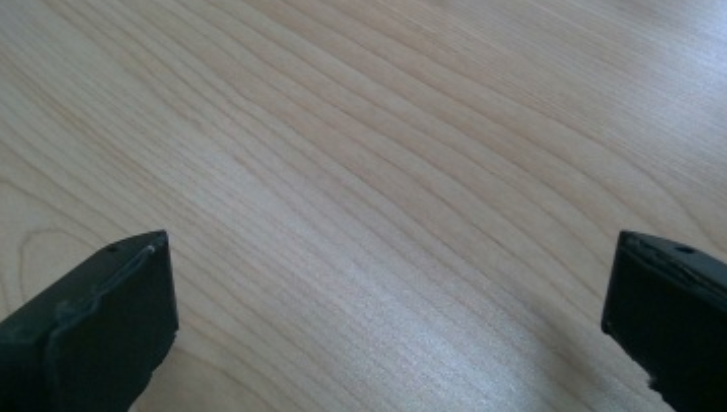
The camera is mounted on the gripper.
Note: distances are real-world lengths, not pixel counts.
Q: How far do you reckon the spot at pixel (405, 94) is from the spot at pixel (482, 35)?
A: About 4.3 centimeters apart.
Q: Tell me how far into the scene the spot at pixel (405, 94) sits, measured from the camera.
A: Its depth is about 15.2 centimeters.
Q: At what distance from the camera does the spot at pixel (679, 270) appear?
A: Maybe 6.7 centimeters.
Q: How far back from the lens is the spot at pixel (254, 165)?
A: Estimated at 13.6 centimeters.
